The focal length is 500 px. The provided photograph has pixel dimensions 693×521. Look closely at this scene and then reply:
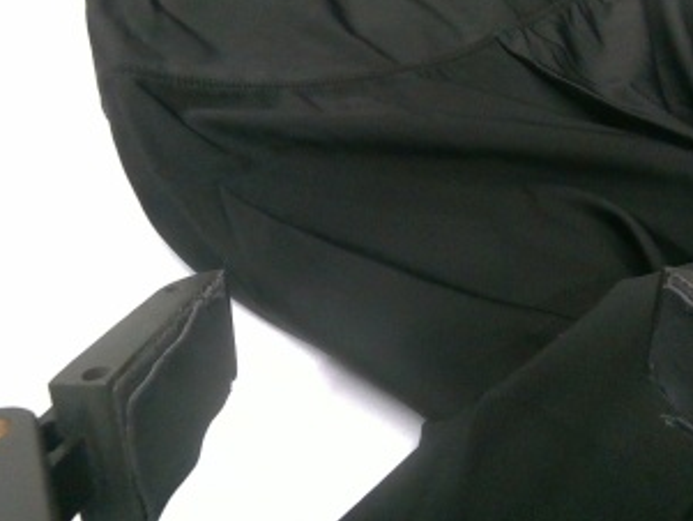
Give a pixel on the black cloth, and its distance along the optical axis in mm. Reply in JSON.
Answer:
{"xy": [457, 217], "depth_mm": 175}

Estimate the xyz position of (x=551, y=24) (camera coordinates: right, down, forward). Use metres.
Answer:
(0.098, -0.113, 0.230)

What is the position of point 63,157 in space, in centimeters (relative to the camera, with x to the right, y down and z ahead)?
(-9.4, -3.4, 17.6)

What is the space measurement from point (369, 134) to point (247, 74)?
59mm

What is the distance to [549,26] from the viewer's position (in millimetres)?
229

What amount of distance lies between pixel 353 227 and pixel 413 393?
61 mm

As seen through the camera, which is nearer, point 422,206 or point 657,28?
point 422,206

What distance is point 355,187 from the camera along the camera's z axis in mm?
177

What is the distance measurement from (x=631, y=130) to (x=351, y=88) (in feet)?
0.395

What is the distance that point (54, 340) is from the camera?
0.141m

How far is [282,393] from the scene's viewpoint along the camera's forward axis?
0.448ft

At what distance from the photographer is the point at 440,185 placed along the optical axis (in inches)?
7.13

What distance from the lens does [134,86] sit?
190mm

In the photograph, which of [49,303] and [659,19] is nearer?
[49,303]

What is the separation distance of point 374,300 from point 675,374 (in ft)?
0.289

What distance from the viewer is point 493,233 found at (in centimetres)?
17.3

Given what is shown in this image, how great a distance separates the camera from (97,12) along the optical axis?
21.5 centimetres

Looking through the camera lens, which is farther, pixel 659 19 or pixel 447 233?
pixel 659 19
